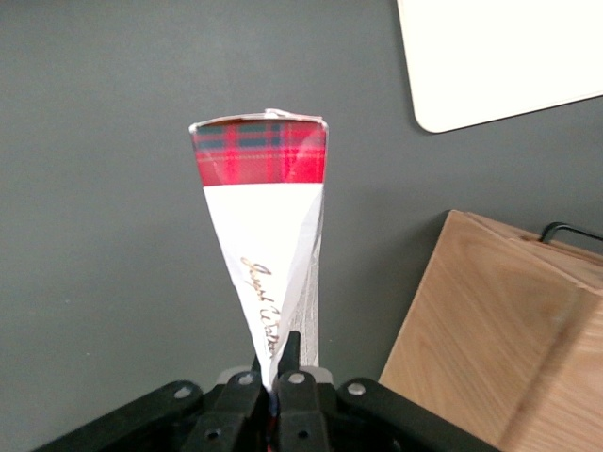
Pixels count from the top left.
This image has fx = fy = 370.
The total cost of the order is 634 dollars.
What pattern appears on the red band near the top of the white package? A plaid (tartan) pattern
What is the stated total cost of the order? 634 dollars
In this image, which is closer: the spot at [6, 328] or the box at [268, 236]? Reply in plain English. The box at [268, 236], it seems.
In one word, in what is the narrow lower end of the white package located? Gripper
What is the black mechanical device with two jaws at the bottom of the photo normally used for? It is normally used for grasping and holding objects.
